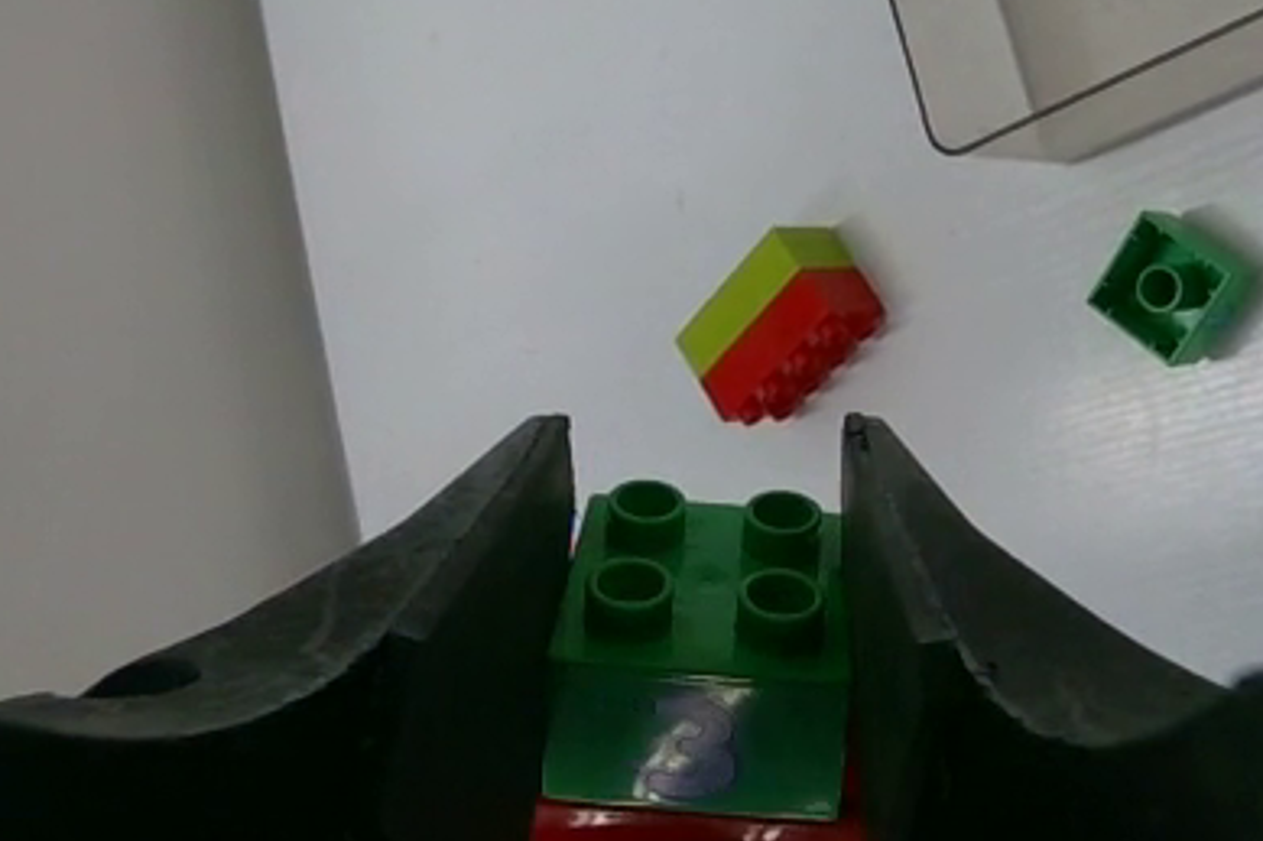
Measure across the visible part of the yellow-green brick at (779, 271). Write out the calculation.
Real span ≈ 7.1 cm
Opposite edges: (678, 344), (837, 231)
Apparent span = sqrt((837 - 678)^2 + (344 - 231)^2) = 195 px
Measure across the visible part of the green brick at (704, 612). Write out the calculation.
Real span ≈ 3.5 cm
Opposite edges: (689, 811), (713, 503)
Apparent span = sqrt((713 - 689)^2 + (811 - 503)^2) = 309 px
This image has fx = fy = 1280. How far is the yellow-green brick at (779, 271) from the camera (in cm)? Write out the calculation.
Depth = focal length * real span / apparent span = 1280 * 7.1 / 195 = 46.6 cm
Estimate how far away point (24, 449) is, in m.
0.638
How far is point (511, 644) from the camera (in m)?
0.112
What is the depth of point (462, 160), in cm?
61.2
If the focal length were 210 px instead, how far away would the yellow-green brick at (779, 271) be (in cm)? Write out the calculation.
Depth = focal length * real span / apparent span = 210 * 7.1 / 195 = 7.6 cm
